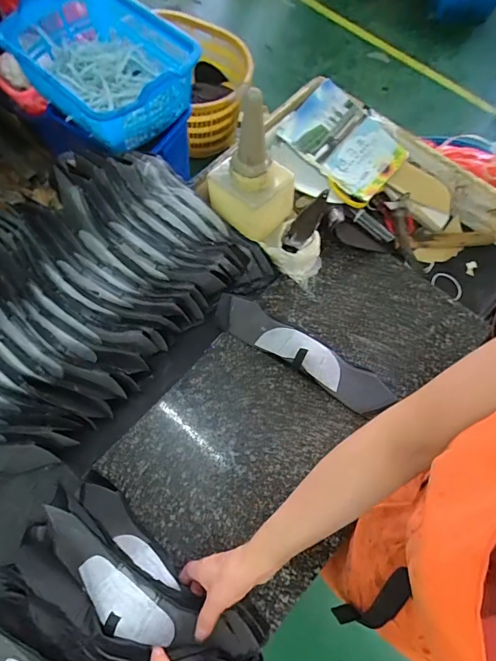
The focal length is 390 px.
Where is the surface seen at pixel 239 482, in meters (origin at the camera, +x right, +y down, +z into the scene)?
(-0.013, 0.231, 0.565)

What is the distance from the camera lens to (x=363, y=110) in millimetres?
727

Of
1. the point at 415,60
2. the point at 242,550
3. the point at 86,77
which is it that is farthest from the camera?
the point at 415,60

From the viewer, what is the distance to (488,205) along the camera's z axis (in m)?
0.713

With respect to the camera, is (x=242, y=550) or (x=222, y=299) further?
(x=222, y=299)

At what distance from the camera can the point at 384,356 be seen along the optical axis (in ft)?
2.133

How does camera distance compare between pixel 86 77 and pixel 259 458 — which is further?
pixel 86 77

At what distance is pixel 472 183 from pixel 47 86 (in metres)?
1.053

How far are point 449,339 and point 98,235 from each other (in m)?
0.583

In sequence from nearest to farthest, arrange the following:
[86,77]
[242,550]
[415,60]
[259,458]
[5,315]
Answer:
[242,550] < [5,315] < [259,458] < [86,77] < [415,60]

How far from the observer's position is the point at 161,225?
0.601m

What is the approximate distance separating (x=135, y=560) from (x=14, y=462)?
0.217m

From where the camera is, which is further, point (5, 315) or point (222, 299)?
point (222, 299)

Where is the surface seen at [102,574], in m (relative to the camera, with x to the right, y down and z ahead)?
(-0.178, 0.297, 0.443)

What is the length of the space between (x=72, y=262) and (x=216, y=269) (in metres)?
0.223

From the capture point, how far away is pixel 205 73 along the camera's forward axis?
1.680 m

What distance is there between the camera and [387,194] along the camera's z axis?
743 millimetres

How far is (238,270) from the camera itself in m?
0.692

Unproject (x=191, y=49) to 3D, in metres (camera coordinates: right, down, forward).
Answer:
(-0.152, -0.736, 1.083)

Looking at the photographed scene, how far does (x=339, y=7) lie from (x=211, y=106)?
81.2cm

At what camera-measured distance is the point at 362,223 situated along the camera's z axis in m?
0.732

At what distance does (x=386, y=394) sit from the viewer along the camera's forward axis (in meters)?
0.618

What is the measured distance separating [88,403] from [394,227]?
2.031ft
